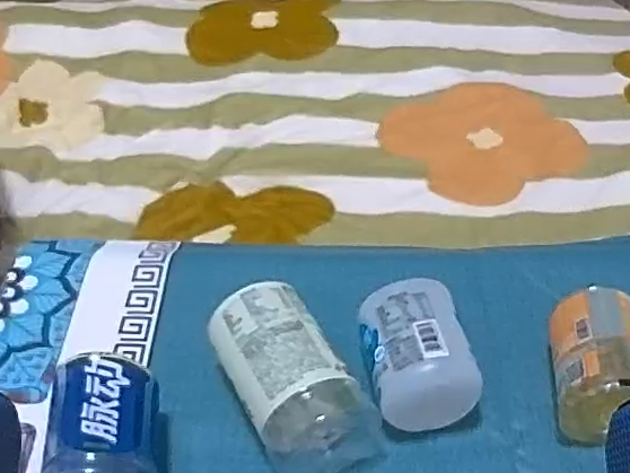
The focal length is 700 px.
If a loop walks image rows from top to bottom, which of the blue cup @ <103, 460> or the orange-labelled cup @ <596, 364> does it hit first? The orange-labelled cup.
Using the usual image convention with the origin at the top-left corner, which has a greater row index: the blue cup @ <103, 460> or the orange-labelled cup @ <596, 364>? The blue cup.
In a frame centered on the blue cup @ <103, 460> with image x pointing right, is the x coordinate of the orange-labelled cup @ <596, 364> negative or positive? Positive.
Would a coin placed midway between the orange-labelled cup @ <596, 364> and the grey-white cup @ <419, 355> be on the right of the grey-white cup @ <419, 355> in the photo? Yes.
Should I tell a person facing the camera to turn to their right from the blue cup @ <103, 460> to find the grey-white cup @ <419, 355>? No.
